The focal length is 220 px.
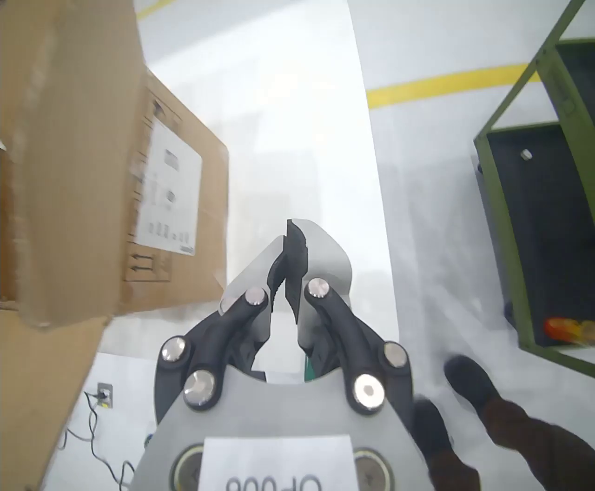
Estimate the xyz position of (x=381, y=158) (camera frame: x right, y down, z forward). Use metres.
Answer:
(0.392, -0.333, 0.923)

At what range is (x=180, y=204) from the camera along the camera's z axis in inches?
9.79

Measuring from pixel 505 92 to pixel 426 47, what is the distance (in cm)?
40.8

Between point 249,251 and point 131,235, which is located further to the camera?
point 249,251

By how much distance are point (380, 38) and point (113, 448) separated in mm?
2431

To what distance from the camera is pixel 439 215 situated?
0.81 m

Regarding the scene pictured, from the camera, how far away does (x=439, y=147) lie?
0.86 meters

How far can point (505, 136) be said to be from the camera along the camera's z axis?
0.65m

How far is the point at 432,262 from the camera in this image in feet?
2.60

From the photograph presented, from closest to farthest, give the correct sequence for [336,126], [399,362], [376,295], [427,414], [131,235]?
[399,362]
[131,235]
[376,295]
[336,126]
[427,414]

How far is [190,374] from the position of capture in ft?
0.20

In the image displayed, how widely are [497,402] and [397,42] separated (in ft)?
4.92

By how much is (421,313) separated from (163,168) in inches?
34.70

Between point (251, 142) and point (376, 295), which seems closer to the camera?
point (376, 295)

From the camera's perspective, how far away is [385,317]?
24.6 cm

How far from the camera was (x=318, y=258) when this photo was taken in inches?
4.04

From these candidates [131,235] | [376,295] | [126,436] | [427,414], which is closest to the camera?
[131,235]

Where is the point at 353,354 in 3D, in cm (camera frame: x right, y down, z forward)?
(2.0, 3.5, 6.6)

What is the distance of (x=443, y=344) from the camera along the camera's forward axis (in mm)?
732

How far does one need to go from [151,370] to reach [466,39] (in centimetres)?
213.2

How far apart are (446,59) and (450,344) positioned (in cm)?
119.4

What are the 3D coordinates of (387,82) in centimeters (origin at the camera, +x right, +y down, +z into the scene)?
(45.8, -71.5, 98.1)
